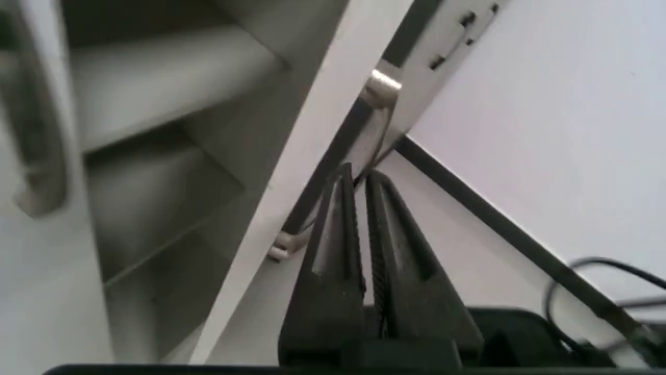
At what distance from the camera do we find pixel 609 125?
80.1 centimetres
